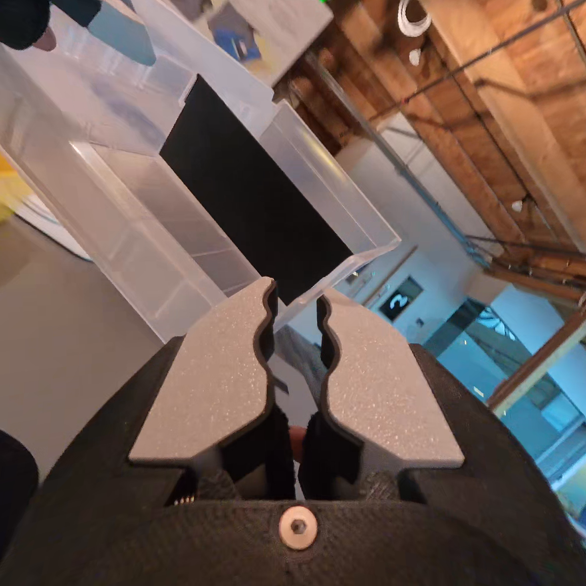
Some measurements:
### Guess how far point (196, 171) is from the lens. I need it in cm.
Close to 26 cm.

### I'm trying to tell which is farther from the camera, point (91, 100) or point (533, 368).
It would be point (533, 368).

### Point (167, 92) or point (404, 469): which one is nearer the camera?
Point (404, 469) sits closer.

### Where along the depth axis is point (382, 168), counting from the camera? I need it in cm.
About 487 cm from the camera.

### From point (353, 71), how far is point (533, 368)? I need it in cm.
Estimated: 472 cm.

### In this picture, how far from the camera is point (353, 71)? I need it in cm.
474 cm, roughly.

